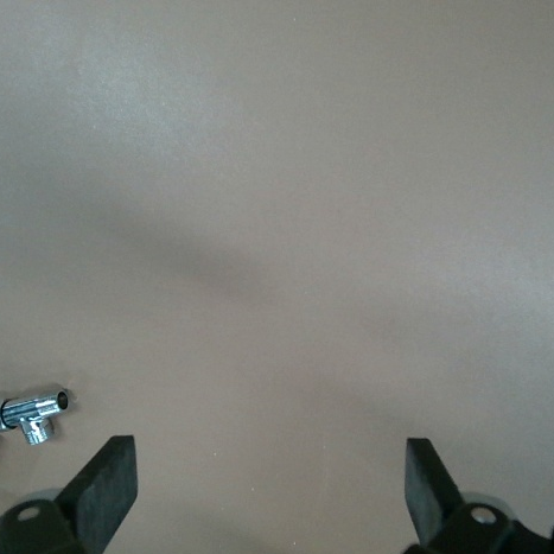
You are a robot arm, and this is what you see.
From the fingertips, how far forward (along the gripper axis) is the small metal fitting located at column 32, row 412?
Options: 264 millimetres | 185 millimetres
185 millimetres
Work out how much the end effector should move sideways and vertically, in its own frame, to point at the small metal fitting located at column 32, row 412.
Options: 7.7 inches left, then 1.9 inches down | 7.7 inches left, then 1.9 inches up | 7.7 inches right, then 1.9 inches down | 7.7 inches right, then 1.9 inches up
7.7 inches left, then 1.9 inches down
